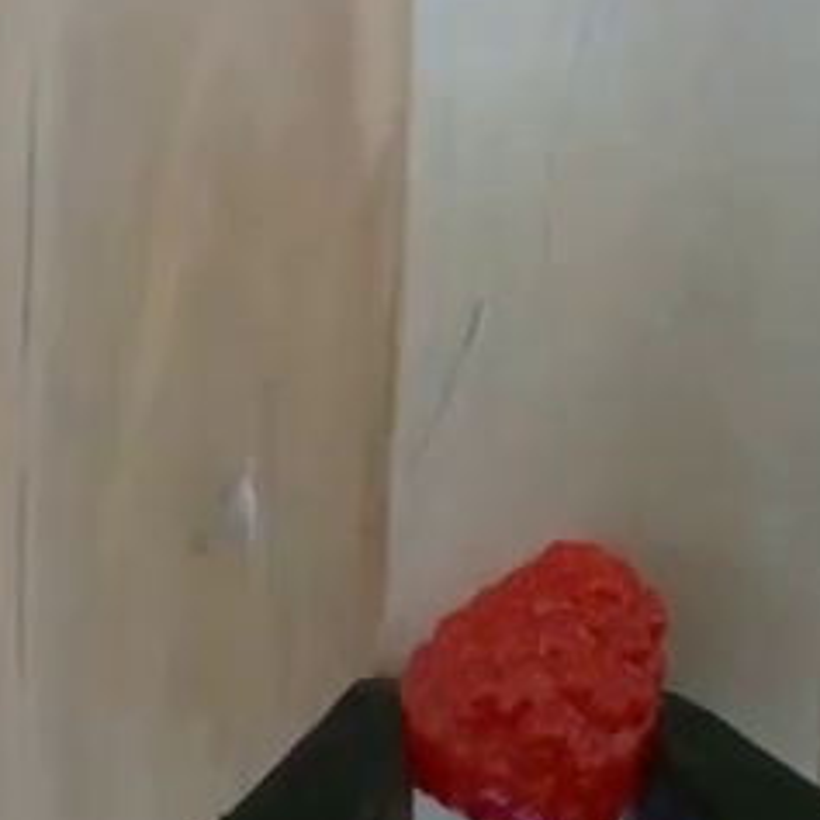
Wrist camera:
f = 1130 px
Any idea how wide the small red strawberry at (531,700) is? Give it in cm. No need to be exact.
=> It's about 2 cm across.
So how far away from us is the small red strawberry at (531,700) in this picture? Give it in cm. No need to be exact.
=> Estimated at 9 cm.
